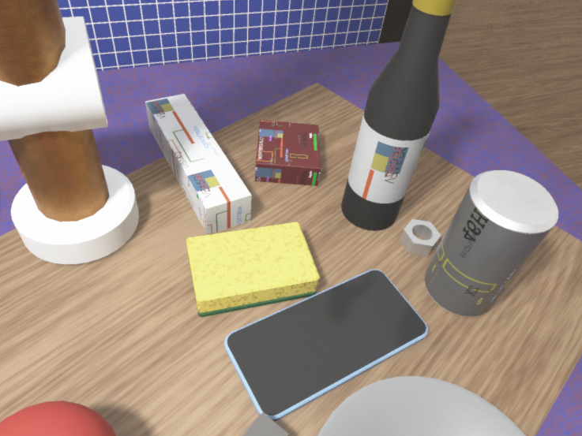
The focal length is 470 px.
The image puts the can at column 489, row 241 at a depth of 345 millimetres.
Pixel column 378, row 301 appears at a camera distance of 409 millimetres.
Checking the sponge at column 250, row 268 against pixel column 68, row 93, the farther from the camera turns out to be the sponge at column 250, row 268.
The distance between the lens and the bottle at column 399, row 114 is 376 millimetres.
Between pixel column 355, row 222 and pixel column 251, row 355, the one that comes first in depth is pixel column 251, row 355.
